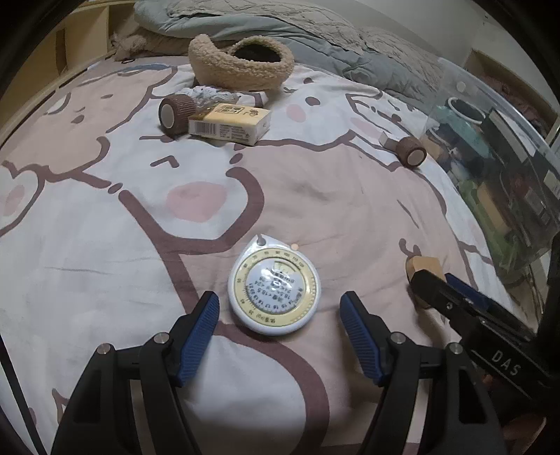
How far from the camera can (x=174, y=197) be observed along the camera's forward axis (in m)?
0.144

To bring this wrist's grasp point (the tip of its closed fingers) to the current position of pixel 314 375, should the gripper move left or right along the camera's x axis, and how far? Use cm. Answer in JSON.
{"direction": "right", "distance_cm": 1.9}

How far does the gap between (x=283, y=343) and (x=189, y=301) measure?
0.055 m

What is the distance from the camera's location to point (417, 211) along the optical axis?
7.72 inches

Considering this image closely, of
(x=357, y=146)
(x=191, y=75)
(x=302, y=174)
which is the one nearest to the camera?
(x=302, y=174)

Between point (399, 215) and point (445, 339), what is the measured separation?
0.121 meters

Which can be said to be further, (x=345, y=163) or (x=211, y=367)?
(x=345, y=163)

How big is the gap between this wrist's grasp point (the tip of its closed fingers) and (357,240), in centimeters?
7.2

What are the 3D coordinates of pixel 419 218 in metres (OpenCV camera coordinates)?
(0.149, -0.023, 0.190)

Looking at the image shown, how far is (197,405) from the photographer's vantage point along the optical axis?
7.4cm

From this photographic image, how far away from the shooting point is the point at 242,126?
0.575 ft

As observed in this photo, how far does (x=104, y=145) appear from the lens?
0.165 metres

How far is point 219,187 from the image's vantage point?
0.157 meters

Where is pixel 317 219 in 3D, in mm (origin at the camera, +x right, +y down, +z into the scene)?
(30, -15, 156)

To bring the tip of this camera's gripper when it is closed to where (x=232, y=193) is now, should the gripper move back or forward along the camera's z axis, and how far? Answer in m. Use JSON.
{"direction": "forward", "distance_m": 0.025}

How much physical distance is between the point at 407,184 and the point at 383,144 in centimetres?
8.1

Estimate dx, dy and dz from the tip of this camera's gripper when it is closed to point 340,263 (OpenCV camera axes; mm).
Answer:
(41, -19, 7)

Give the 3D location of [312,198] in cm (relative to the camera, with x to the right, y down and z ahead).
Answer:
(2.8, -3.3, 16.7)

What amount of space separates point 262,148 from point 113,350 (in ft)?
0.635

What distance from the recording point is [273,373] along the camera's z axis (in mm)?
91

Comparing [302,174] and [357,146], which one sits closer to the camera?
[302,174]

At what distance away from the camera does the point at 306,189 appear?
172 millimetres

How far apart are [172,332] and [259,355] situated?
0.147 ft

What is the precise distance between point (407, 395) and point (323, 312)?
74 mm

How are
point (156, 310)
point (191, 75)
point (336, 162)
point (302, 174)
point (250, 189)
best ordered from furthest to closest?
point (191, 75), point (336, 162), point (302, 174), point (250, 189), point (156, 310)

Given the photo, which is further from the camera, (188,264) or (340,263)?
(340,263)

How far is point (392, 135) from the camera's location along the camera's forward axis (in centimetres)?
25.4
